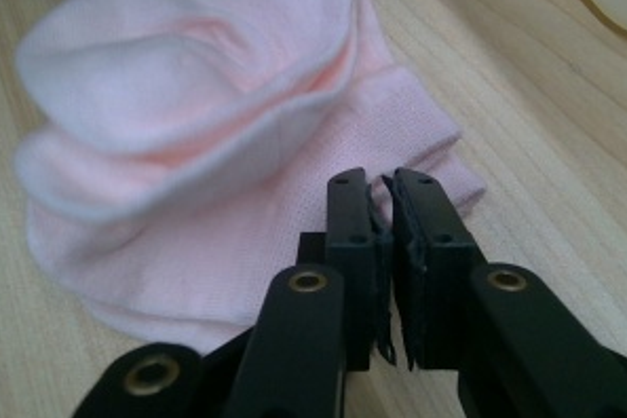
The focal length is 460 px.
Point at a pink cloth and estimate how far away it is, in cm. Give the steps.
Location: (220, 87)
Opposite edges: (27, 234), (383, 39)
Size in the image = √((383 − 27)² + (234 − 39)²) = 406 px
True size ≈ 9.1 cm
Distance = focal length × true size ÷ size in the image = 460 × 9.1 ÷ 406 = 10.3 cm
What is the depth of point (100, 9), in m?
0.114
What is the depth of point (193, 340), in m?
0.094
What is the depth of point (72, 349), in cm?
10.4
